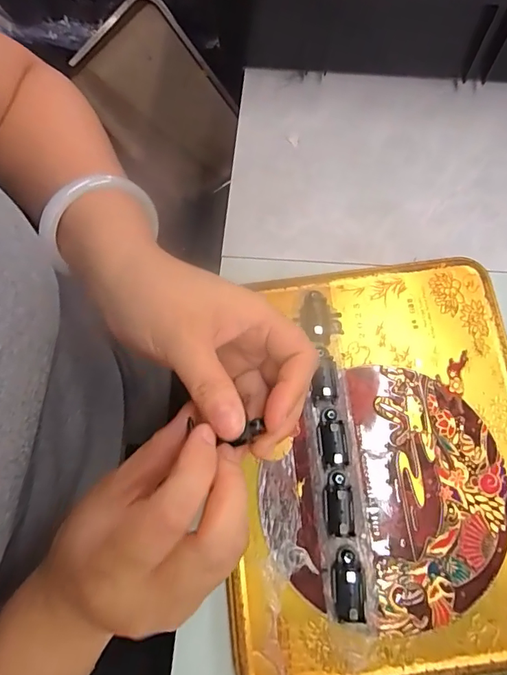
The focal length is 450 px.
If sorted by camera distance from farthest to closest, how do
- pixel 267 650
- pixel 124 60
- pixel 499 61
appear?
1. pixel 124 60
2. pixel 499 61
3. pixel 267 650

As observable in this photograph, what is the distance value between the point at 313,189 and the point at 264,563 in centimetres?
25.3

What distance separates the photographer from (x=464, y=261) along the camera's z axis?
300 mm

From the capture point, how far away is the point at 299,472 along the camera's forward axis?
0.922 feet

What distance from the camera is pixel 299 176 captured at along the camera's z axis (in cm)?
34.0

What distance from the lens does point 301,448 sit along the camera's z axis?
283 millimetres

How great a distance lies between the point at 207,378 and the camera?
200 millimetres

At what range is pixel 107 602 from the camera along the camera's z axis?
0.177m

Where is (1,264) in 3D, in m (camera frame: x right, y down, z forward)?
(-0.104, -0.032, 0.196)

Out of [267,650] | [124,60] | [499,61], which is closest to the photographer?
[267,650]

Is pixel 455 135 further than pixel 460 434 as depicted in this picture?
Yes

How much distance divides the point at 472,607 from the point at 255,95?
39.0 cm

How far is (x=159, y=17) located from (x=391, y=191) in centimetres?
64.9

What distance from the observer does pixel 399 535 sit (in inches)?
10.52

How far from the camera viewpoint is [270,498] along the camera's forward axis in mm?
280

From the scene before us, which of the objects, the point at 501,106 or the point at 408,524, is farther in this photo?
the point at 501,106

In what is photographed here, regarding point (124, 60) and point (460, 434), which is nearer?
point (460, 434)

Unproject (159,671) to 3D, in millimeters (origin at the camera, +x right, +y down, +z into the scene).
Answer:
(-93, 345, 517)

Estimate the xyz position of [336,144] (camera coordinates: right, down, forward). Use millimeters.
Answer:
(68, -154, 341)

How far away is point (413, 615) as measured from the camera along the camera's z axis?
0.852 ft

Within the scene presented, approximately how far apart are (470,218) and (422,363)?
0.408ft

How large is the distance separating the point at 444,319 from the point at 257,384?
14.1cm

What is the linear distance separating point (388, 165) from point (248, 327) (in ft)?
0.675
